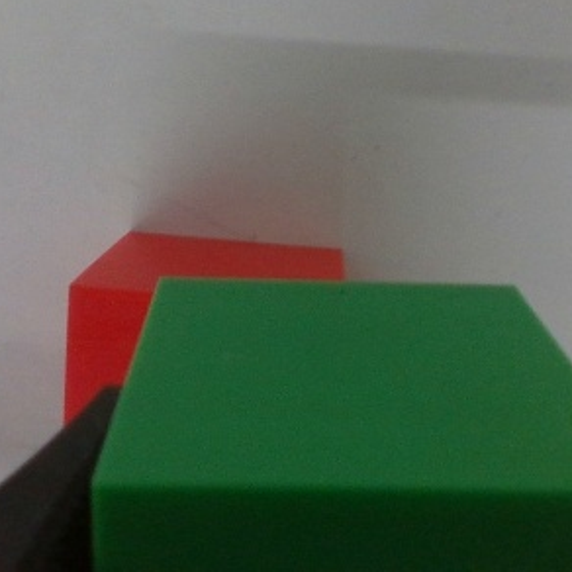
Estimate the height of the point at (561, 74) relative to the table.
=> 0 mm
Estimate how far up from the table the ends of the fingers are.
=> 85 mm
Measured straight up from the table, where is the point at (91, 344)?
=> 50 mm
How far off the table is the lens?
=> 198 mm
